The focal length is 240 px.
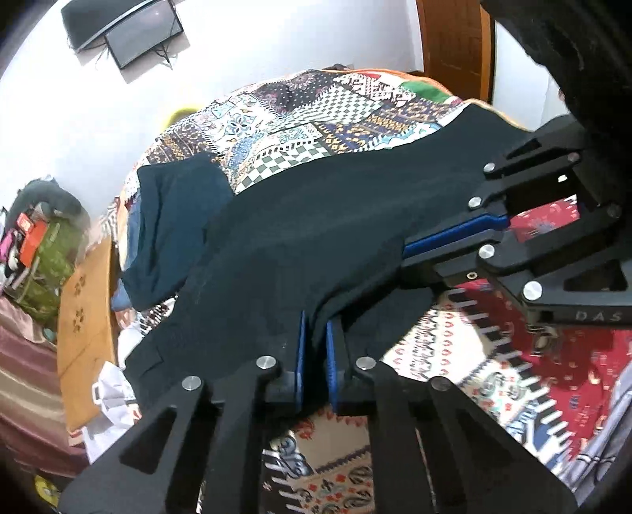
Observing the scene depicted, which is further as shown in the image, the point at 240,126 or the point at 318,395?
the point at 240,126

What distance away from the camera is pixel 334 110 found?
19.61 inches

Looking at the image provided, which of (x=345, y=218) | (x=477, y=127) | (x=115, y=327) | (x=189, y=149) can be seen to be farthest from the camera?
(x=189, y=149)

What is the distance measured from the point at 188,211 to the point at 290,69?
1.454 meters

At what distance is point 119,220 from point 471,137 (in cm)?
82.3

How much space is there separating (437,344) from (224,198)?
1.254 ft

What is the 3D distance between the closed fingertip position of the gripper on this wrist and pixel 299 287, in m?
0.025

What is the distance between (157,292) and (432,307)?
1.217 feet

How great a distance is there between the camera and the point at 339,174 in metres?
0.235

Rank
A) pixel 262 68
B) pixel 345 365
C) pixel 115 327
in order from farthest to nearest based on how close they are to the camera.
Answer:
pixel 262 68 > pixel 115 327 > pixel 345 365

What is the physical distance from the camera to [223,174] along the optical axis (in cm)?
47.2

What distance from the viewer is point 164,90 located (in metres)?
0.937

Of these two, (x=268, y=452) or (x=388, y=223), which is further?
(x=388, y=223)

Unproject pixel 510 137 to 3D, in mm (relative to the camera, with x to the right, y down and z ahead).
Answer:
(282, -171, 240)

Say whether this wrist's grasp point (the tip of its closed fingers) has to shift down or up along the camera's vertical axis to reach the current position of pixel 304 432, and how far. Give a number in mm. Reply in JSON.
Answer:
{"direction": "down", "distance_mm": 59}

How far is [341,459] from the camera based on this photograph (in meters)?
0.088

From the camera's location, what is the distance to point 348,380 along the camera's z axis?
7.4 cm

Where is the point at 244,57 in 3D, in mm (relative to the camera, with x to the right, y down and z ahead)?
(-442, -1198, 1067)

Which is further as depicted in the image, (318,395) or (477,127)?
(477,127)

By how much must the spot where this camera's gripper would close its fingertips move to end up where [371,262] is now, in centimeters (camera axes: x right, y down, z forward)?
(3.1, -3.0, 0.7)

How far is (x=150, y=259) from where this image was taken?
343 millimetres

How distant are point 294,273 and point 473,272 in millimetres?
107

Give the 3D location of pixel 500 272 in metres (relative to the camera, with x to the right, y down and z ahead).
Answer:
(0.067, 0.006, 0.071)

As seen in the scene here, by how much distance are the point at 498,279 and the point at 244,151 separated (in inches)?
17.54

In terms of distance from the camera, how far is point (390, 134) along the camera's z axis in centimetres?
36.9

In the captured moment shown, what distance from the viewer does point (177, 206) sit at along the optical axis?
407 millimetres

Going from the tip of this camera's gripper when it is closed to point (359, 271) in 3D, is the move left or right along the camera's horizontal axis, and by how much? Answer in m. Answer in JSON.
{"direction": "right", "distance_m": 0.024}
